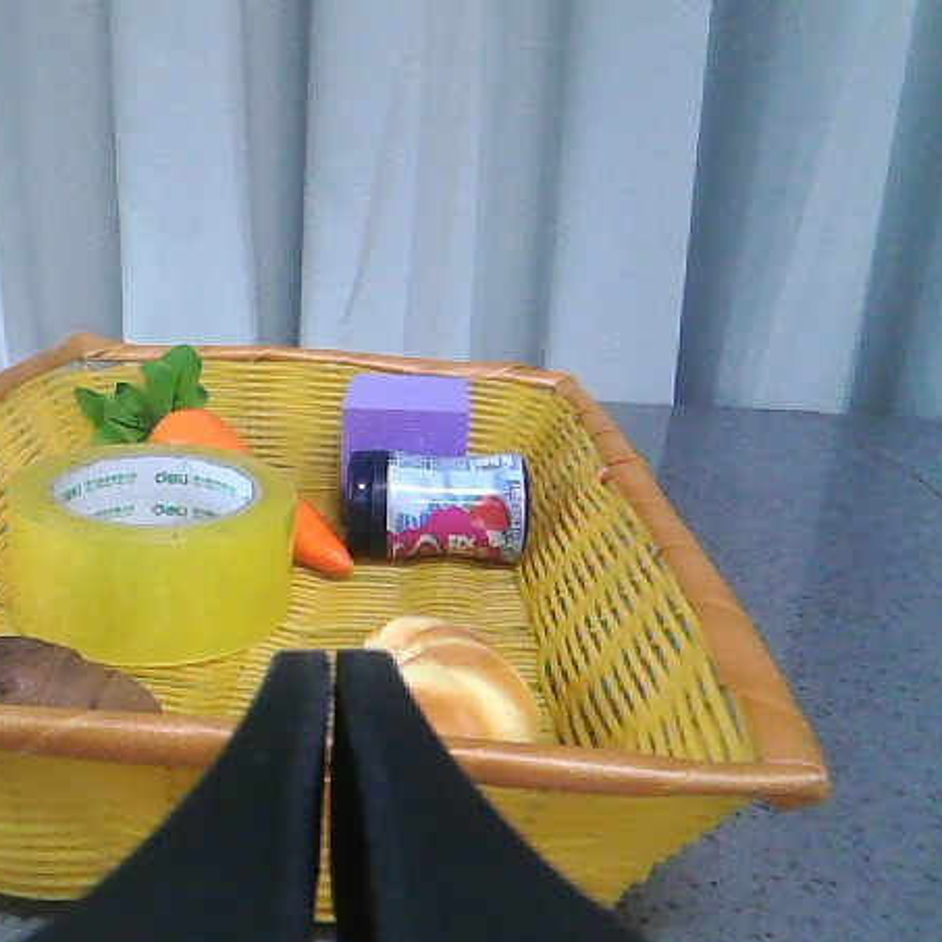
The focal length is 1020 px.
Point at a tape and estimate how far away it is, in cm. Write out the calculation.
Pixel: (150, 552)
Edge pixels: (9, 555), (290, 555)
Size in the image = 290 - 9 = 281 px
True size ~ 10.2 cm
Depth = focal length * true size / size in the image = 1020 * 10.2 / 281 = 37.0 cm
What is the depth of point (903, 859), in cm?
29.6
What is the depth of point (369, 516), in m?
0.439
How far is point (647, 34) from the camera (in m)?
0.661
